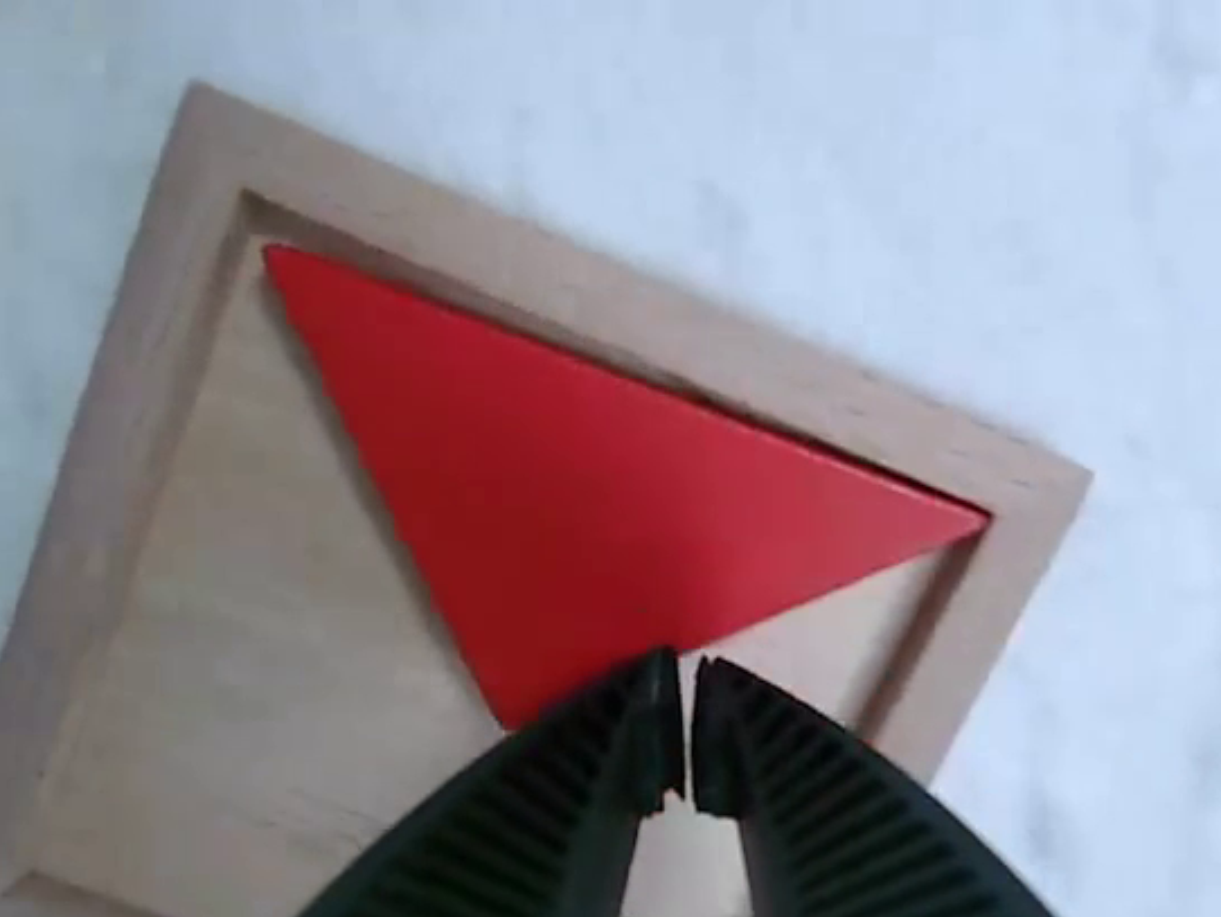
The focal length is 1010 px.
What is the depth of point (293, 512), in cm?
13.7
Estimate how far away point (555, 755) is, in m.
0.108
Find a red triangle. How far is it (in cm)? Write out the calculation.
Pixel: (591, 519)
Opposite edges: (498, 715), (628, 379)
Apparent size = sqrt((628 - 498)^2 + (715 - 379)^2) = 360 px
Real size: about 4.9 cm
Distance from the camera = focal length * real size / apparent size = 1010 * 4.9 / 360 = 13.7 cm
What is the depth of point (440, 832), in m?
0.095
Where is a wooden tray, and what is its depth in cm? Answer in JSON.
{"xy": [235, 688], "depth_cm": 14.3}
